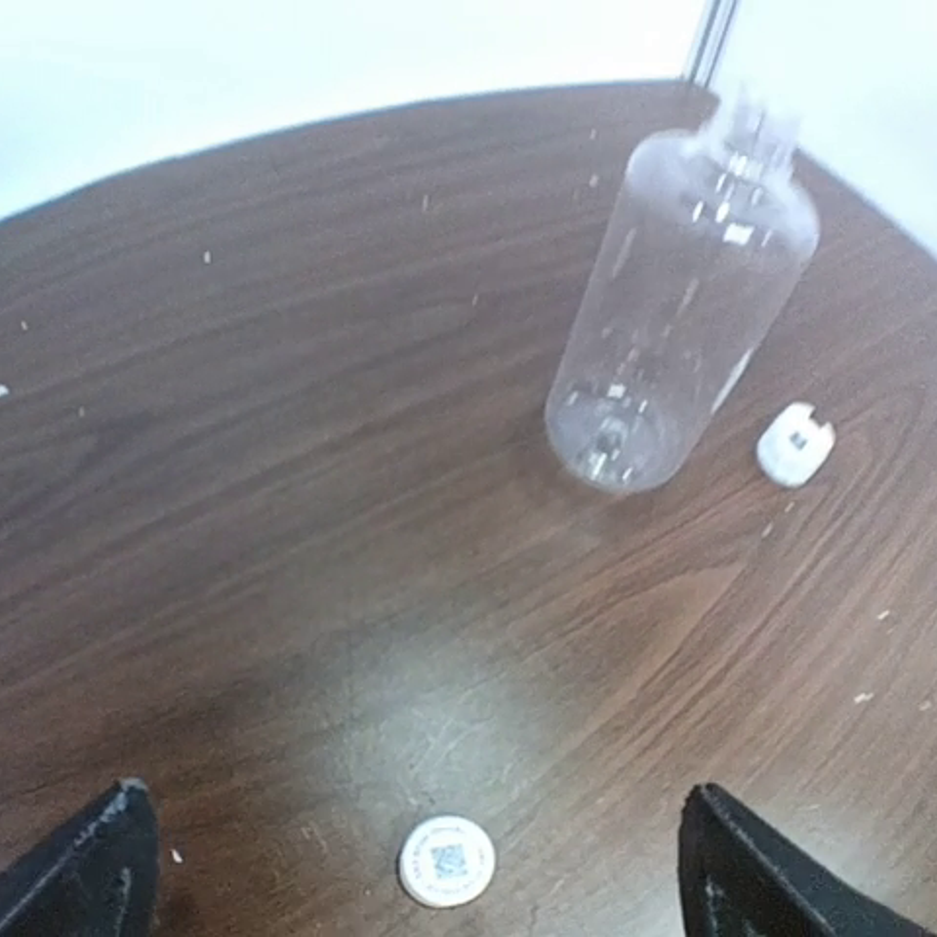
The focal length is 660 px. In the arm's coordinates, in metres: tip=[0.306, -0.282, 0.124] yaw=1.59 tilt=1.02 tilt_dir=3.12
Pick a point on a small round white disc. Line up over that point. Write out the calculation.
Small round white disc: pixel (448, 850)
Going straight down, the gripper lands at: (390, 856)
Offset right in the image: about 0.018 m
Offset up in the image: about 0.002 m
Image right, in the arm's axes = (cos(yaw), sin(yaw)) = (cos(1.59), sin(1.59)) = (-0.019, 1.000)
Image up, in the arm's axes = (-sin(yaw), cos(yaw)) = (-1.000, -0.019)
Move = offset right * image right + offset up * image up = 0.018 * (-0.019, 1.000) + 0.002 * (-1.000, -0.019) = (-0.002, 0.018) m
New position = tip + move = (0.306, -0.282) + (-0.002, 0.018) = (0.304, -0.264) m
Length of the move = sqrt((-0.002)^2 + 0.018^2) = 0.018 m
Lined up before the move (within 0.02 m)? 0.018 < 0.02, so yes
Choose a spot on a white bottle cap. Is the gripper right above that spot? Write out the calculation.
White bottle cap: pixel (795, 444)
Going straight down, the gripper lands at: (390, 856)
Offset right in the image: about 0.193 m
Offset up in the image: about 0.172 m
Image right, in the arm's axes = (cos(yaw), sin(yaw)) = (cos(1.59), sin(1.59)) = (-0.019, 1.000)
Image up, in the arm's axes = (-sin(yaw), cos(yaw)) = (-1.000, -0.019)
Move = offset right * image right + offset up * image up = 0.193 * (-0.019, 1.000) + 0.172 * (-1.000, -0.019) = (-0.176, 0.190) m
New position = tip + move = (0.306, -0.282) + (-0.176, 0.190) = (0.130, -0.092) m
Length of the move = sqrt((-0.176)^2 + 0.190^2) = 0.259 m
Lined up (within 0.02 m)? 0.259 >= 0.02, so no
